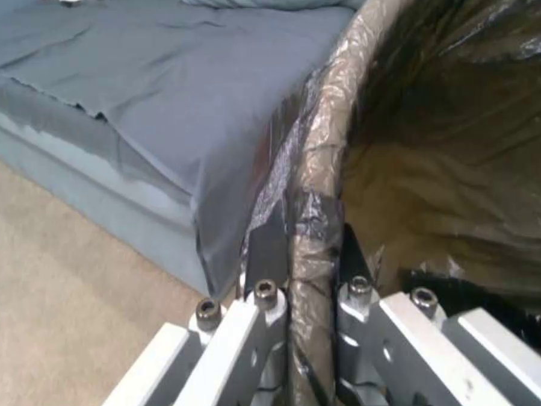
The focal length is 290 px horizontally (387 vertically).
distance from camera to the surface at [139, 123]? The depth is 49.2cm.
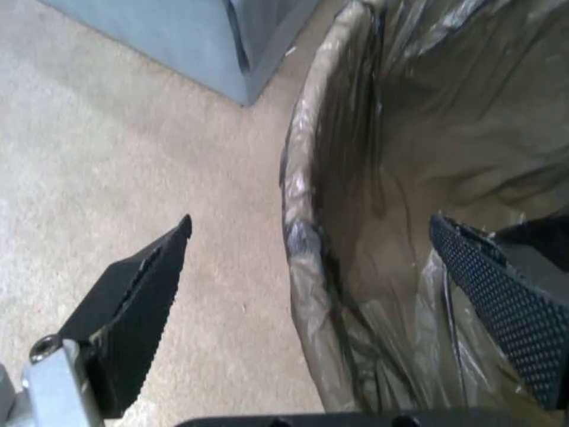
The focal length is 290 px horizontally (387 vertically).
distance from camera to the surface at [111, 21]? The depth is 53.3cm.
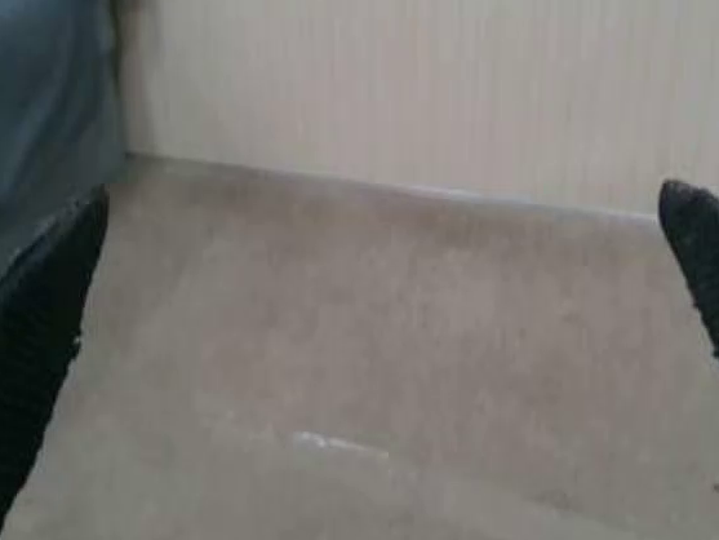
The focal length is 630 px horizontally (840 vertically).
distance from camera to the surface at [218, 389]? The depth is 76.0cm.
